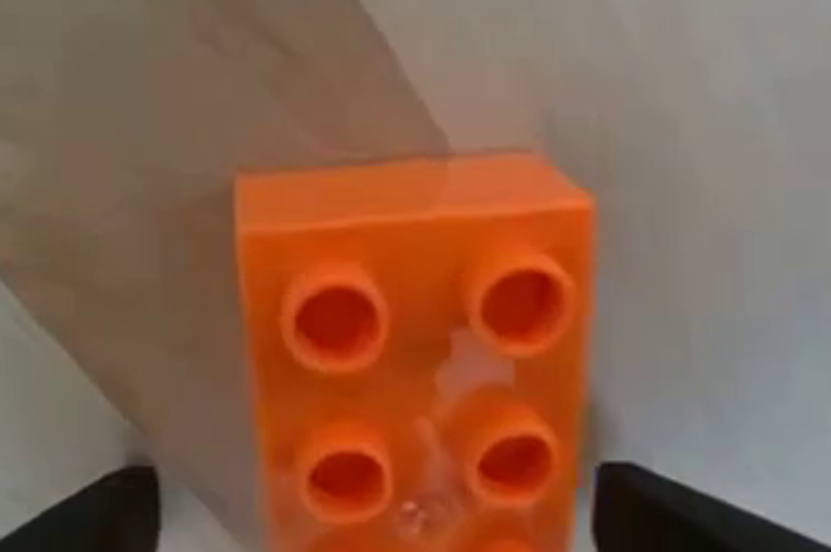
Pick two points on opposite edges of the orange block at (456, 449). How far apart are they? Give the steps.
Real span ≈ 3.0 cm
Endpoints: (261, 467), (581, 439)
Span in the image = √((581 - 261)² + (467 - 439)²) = 321 px
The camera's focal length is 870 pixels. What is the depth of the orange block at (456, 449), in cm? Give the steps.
Depth = focal length × real span / span in the image = 870 × 3.0 / 321 = 8.1 cm
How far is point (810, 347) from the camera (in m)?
0.104
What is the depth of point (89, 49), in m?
0.083
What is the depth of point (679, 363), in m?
0.104
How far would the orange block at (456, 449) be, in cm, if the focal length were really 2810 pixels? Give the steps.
Depth = focal length × real span / span in the image = 2810 × 3.0 / 321 = 26.3 cm
